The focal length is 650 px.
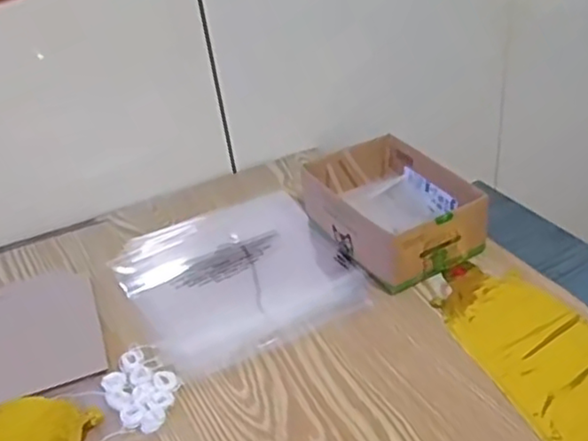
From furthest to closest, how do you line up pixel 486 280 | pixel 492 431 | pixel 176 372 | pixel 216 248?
pixel 216 248 → pixel 486 280 → pixel 176 372 → pixel 492 431

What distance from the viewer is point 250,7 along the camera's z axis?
833 mm

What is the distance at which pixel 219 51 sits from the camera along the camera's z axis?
0.842 meters

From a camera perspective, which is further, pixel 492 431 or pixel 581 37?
pixel 581 37

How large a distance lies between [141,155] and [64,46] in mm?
146

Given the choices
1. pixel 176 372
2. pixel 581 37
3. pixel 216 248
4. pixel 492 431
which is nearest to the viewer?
pixel 492 431

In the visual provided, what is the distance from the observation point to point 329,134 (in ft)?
3.196

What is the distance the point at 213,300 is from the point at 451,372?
0.857ft

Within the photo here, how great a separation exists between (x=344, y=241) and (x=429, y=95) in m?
0.407

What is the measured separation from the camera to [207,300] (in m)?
0.681

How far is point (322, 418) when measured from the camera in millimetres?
525

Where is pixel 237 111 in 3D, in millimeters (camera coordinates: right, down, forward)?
(-70, -138, 885)

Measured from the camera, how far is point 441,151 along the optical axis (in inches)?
41.12

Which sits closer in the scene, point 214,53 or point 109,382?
point 109,382

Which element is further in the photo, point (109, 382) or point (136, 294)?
point (136, 294)

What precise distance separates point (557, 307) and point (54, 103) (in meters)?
0.576

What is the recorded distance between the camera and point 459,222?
65.1 cm

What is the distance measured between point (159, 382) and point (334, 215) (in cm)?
25.2

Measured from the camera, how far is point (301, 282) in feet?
2.259

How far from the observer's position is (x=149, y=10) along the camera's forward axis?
775 mm

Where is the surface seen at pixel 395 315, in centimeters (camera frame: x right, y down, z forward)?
(9.8, 9.2, 61.5)

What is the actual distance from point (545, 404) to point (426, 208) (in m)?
0.285

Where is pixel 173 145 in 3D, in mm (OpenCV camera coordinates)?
(-145, -88, 845)
